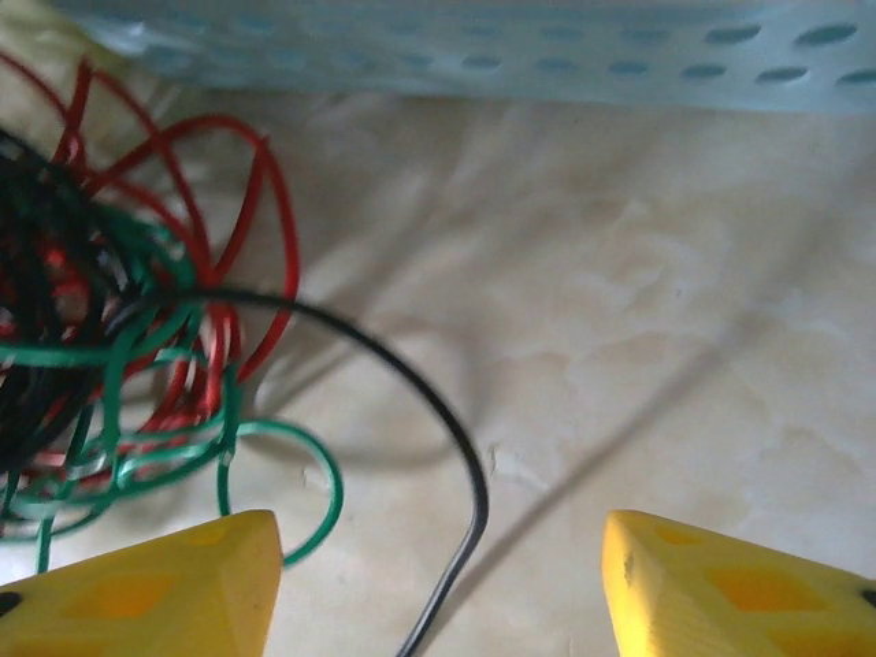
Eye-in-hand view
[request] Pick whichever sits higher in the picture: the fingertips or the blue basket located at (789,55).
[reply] the blue basket located at (789,55)
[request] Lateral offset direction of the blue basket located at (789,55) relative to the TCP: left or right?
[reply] right
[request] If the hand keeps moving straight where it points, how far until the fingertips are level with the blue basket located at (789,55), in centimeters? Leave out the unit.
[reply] 3.7
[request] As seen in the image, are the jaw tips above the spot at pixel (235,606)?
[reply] yes
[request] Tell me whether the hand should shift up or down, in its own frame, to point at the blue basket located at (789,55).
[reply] up
